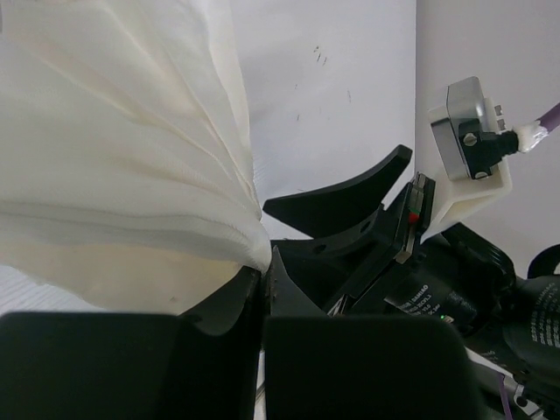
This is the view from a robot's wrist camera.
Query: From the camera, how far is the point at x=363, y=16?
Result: Roughly 18.8 inches
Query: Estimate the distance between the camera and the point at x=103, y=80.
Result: Roughly 8.0 inches
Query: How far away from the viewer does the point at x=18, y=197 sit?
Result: Roughly 7.0 inches
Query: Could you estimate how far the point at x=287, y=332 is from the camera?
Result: Roughly 1.3 inches
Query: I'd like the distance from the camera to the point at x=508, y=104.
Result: Roughly 23.3 inches
